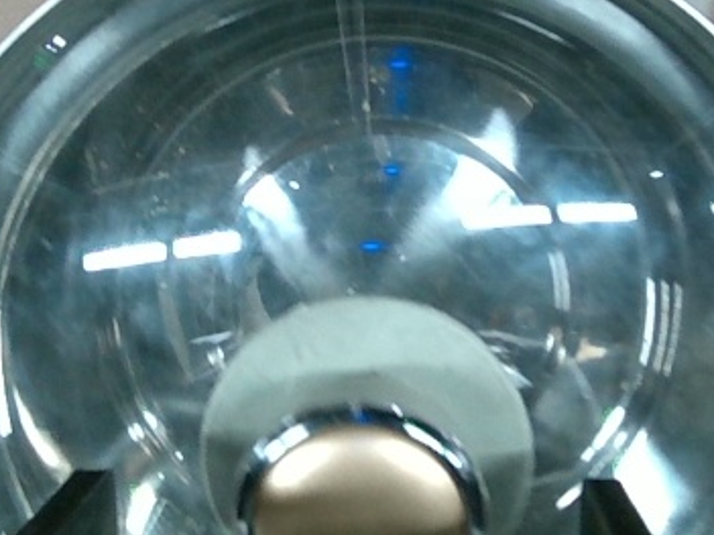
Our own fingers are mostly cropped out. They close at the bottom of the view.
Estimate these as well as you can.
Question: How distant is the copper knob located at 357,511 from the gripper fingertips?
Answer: I'd put it at 3.1 centimetres.

